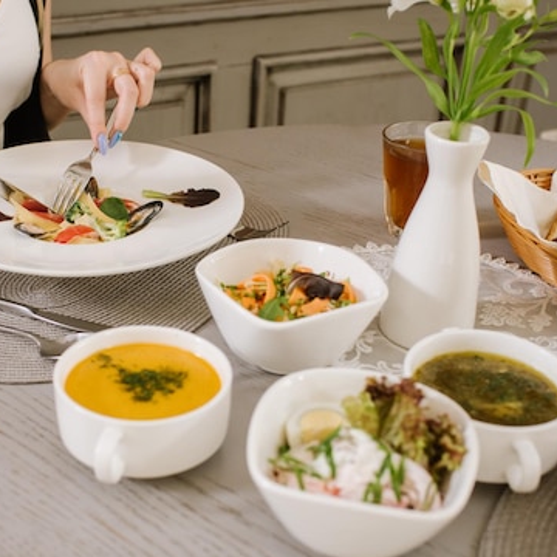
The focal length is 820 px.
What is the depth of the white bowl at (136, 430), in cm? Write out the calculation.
Edges: (55, 404), (231, 404)
Actual size ≈ 15.1 cm
Apparent size = 231 - 55 = 176 px
Distance from the camera = focal length * actual size / apparent size = 820 * 15.1 / 176 = 70.4 cm
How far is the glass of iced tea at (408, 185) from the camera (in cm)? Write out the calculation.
Edges: (396, 122), (398, 235)
Actual size ≈ 16.0 cm
Apparent size = sqrt((398 - 396)^2 + (235 - 122)^2) = 113 px
Distance from the camera = focal length * actual size / apparent size = 820 * 16.0 / 113 = 116.1 cm
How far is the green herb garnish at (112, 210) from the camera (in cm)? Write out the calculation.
Edges: (99, 208), (128, 208)
Actual size ≈ 3.9 cm
Apparent size = 128 - 99 = 29 px
Distance from the camera = focal length * actual size / apparent size = 820 * 3.9 / 29 = 110.3 cm
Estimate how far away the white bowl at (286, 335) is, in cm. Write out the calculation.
Edges: (201, 293), (387, 293)
Actual size ≈ 19.4 cm
Apparent size = 387 - 201 = 186 px
Distance from the camera = focal length * actual size / apparent size = 820 * 19.4 / 186 = 85.5 cm
